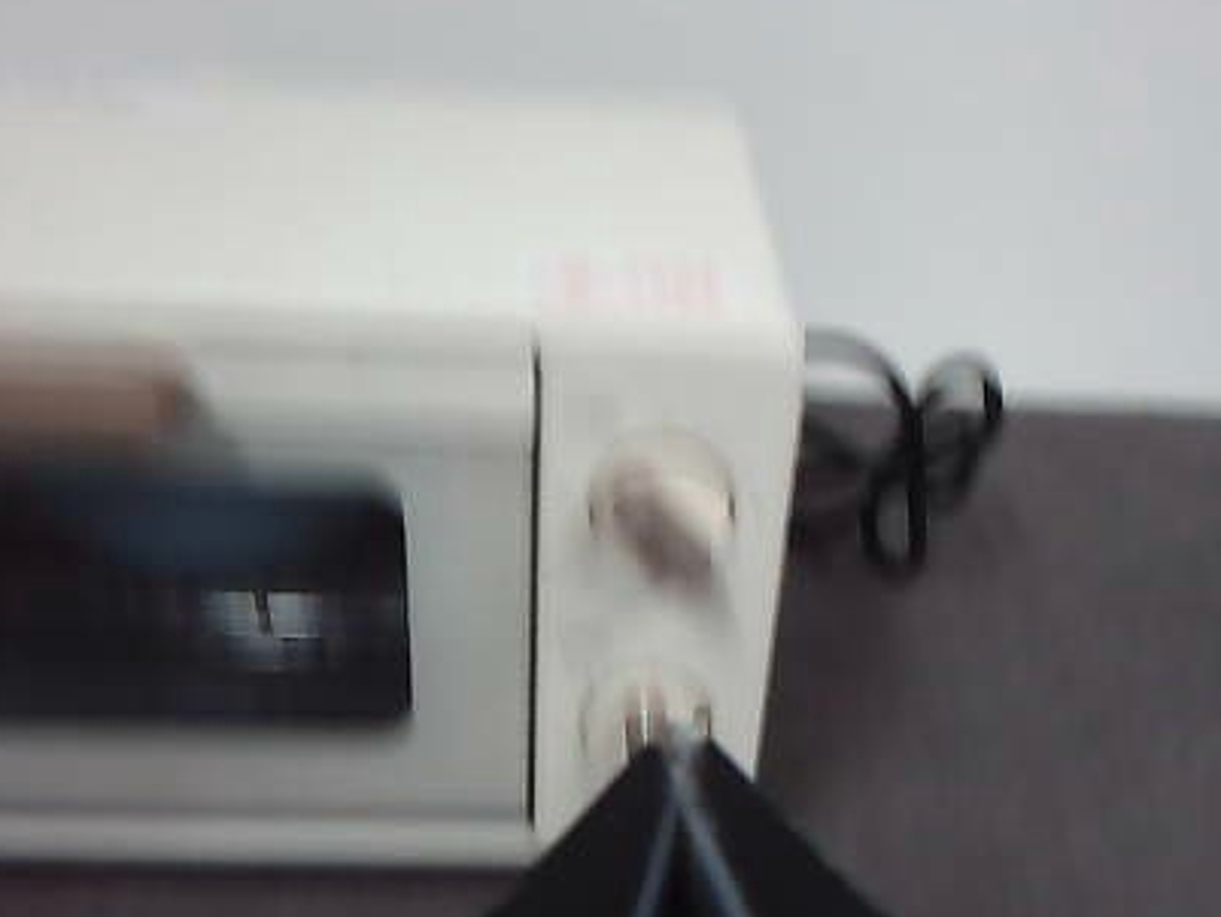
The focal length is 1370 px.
In reality, the knob @ (666, 502) is 38 mm wide.
The depth of the knob @ (666, 502) is 341 mm.
